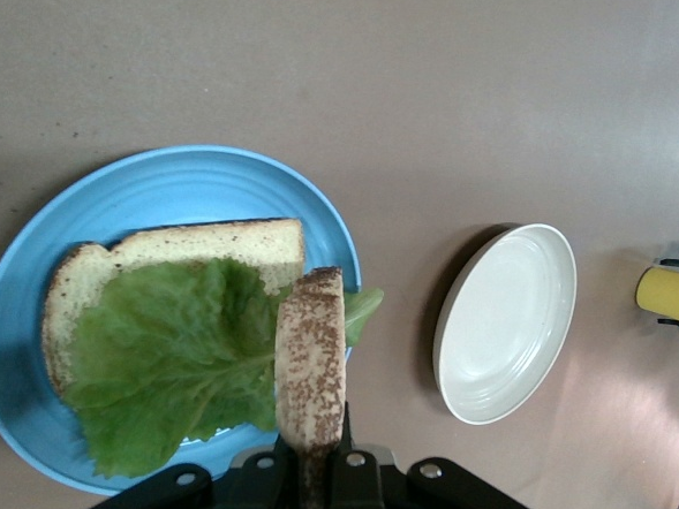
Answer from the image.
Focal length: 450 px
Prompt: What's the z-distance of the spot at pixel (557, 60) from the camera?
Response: 39.6 centimetres

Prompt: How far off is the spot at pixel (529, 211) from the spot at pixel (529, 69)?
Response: 12.9 centimetres

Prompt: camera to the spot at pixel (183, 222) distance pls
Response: 24.6 centimetres

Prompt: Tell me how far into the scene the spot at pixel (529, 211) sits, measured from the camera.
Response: 42.8 centimetres

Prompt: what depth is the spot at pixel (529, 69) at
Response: 37.9 centimetres

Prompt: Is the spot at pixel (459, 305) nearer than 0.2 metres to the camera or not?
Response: no

